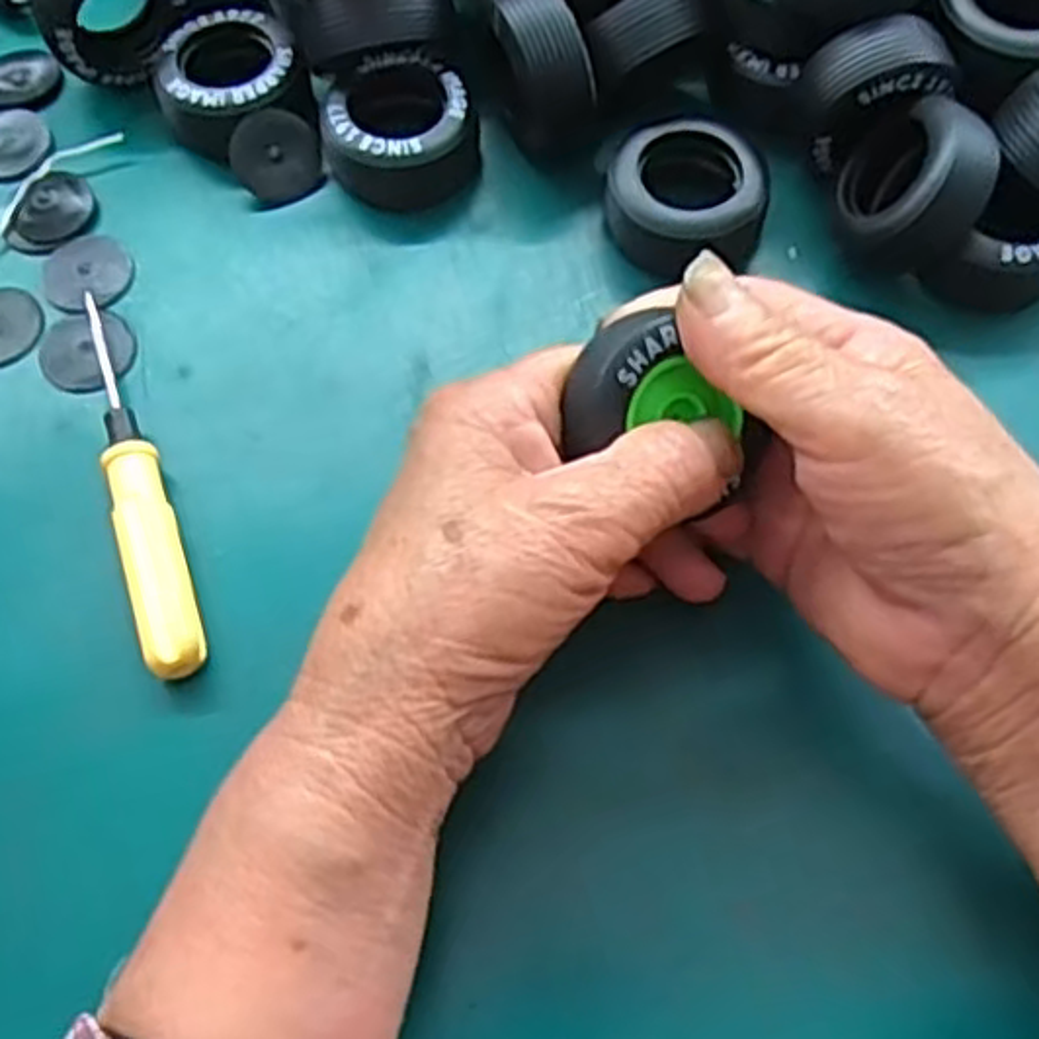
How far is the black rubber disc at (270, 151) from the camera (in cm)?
35.3
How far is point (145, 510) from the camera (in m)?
0.300
